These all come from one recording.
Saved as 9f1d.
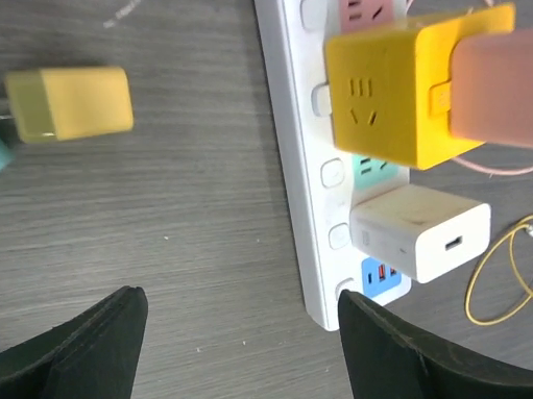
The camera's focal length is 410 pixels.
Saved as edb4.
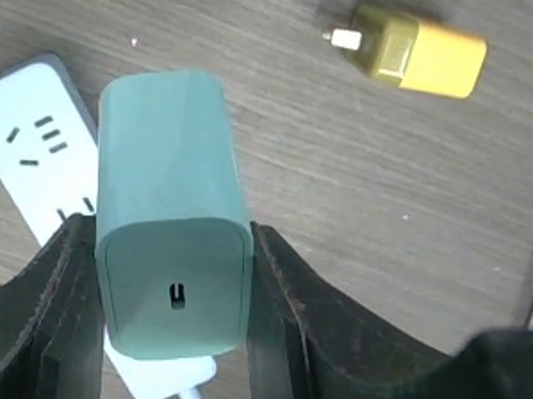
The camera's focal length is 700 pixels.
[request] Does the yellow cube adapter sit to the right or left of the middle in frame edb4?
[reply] Right.
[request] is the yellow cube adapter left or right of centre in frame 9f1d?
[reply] Left.
